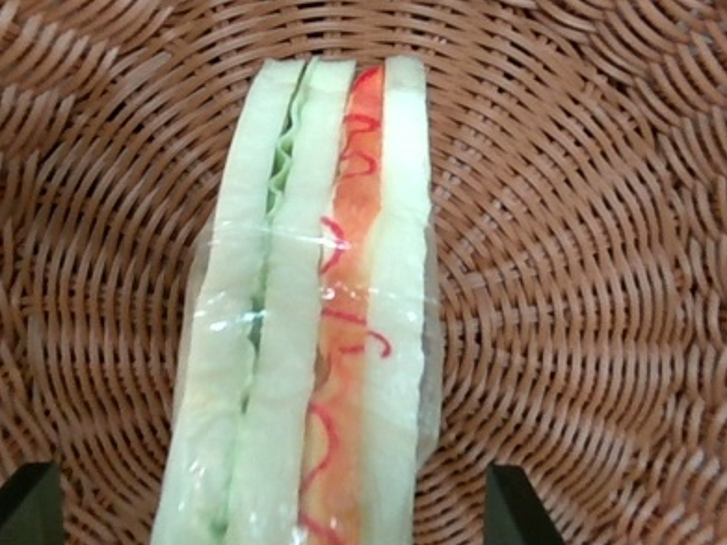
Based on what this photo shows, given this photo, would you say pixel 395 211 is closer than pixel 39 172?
Yes

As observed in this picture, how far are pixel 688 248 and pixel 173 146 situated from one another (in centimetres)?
16.6

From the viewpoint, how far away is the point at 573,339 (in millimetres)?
237

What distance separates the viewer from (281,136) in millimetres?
173

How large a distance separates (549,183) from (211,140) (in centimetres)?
10.6

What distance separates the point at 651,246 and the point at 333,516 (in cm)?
14.8

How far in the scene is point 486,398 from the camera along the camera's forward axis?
242 mm

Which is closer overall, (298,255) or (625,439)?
(298,255)

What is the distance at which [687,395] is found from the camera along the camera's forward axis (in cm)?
24.3

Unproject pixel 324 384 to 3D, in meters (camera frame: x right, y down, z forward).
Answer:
(-0.008, 0.022, 0.142)

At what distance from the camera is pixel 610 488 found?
250 mm

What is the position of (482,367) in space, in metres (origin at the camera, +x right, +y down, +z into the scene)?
(0.039, 0.031, 0.238)

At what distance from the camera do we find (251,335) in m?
0.147

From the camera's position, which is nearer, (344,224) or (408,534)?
(408,534)

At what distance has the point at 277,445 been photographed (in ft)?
0.446

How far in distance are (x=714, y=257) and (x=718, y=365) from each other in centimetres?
3.4

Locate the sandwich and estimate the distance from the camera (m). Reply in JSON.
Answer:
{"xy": [305, 385], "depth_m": 0.142}

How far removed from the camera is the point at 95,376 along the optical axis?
23.1cm
